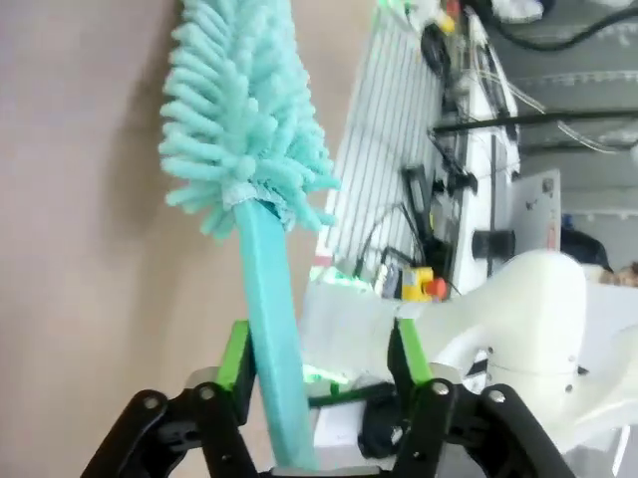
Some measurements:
So how far away from us is the duster handle at (269, 329) in this picture (metres)?

The camera is 0.144 m from the duster handle at (269, 329).

Need depth of pixel (91, 257) from the camera. In metres, please.

About 0.209 m from the camera.

Guess how far pixel (338, 107) is from the lens. In metres, please.

0.396 m.

